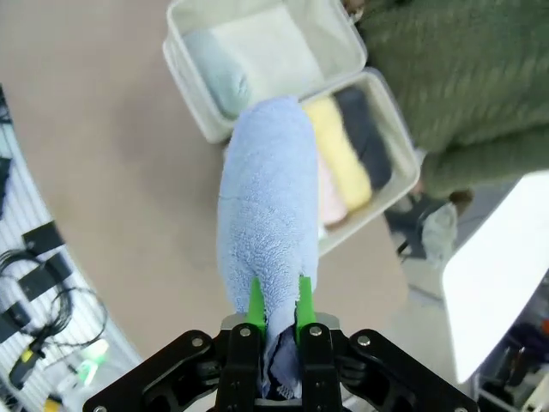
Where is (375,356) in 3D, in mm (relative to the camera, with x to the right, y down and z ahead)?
(33, 48, 93)

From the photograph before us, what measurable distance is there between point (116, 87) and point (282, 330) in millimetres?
530

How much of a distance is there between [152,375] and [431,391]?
0.284ft

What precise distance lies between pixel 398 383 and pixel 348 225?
439 mm

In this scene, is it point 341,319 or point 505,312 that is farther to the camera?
point 505,312

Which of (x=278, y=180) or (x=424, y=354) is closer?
(x=278, y=180)

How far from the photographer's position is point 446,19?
1.364 feet

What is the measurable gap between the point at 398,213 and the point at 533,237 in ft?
2.271

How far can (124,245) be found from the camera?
512mm

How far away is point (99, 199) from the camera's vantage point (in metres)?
0.489

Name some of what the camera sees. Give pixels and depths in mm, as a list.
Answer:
- lavender-blue cone towel (267, 207): 161 mm

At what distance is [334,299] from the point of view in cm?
66.4

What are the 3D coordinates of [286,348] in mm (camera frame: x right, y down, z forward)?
(4, 56, 120)

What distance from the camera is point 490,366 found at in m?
2.145

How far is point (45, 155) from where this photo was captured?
44.5 cm

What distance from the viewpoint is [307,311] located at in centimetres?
12.6

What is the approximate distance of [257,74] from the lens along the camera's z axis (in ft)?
1.808
